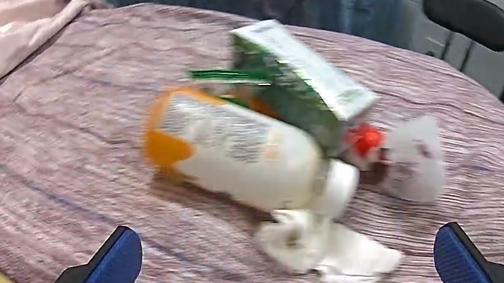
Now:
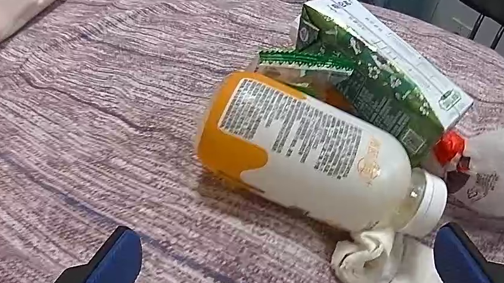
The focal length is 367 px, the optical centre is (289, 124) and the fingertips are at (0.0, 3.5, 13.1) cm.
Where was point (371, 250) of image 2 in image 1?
[284, 225]
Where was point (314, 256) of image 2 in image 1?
[243, 233]
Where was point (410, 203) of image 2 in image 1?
[317, 186]
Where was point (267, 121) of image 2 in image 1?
[192, 122]
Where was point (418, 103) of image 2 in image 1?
[317, 101]
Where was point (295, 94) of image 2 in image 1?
[216, 101]
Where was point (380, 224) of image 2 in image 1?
[293, 204]
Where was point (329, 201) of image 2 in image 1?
[245, 185]
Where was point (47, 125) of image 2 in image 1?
[37, 142]
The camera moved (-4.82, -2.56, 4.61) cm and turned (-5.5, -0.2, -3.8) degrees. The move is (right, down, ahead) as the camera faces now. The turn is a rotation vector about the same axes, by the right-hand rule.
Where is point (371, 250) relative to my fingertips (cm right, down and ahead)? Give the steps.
Match in image 1: (284, 225)
Lens distortion: small
Corrected for the turn = (284, 225) rotated by (5.5, 0.2, 3.8) degrees = (280, 187)
Shift in x = 280 - 371 = -91 px
Pixels from centre = 280 - 289 = -9 px
Depth = (focal length × move right - pixels from centre × move ahead) / shift = (367 × (-4.82) - (-9) × 4.61) / (-91) = (-1768.94 - (-41.49)) / (-91) = -1727.45 / (-91) = 19.0 cm
Right of the camera ≈ 4.5 cm
Down from the camera ≈ 6.9 cm
From the fingertips = (right, down, depth) - fingertips = (4.5, 6.9, 19.0) - (0.0, 3.5, 13.1) = (4.5, 3.4, 5.9) cm
Is that point where the fingertips would close? no
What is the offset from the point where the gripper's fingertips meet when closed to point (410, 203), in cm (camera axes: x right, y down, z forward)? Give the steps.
Match in image 1: (317, 186)
Lens distortion: small
Corrected for the turn = (317, 186) rotated by (5.5, 0.2, 3.8) degrees = (315, 152)
Shift in x = 315 - 410 = -95 px
Pixels from centre = 315 - 289 = 26 px
Depth = (focal length × move right - pixels from centre × move ahead) / shift = (367 × (-4.82) - 26 × 4.61) / (-95) = (-1768.94 - 119.86) / (-95) = -1888.8 / (-95) = 19.9 cm
Right of the camera ≈ 6.9 cm
Down from the camera ≈ 4.5 cm
From the fingertips = (right, down, depth) - fingertips = (6.9, 4.5, 19.9) - (0.0, 3.5, 13.1) = (6.9, 1.0, 6.8) cm
Is that point where the fingertips would close? no
